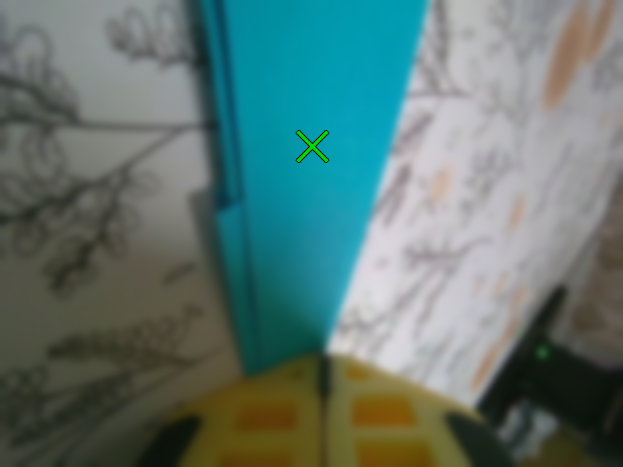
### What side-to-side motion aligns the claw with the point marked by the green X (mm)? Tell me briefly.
Maybe 2 millimeters left.

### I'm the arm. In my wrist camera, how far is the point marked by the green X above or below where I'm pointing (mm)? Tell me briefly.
Should be 57 millimeters up.

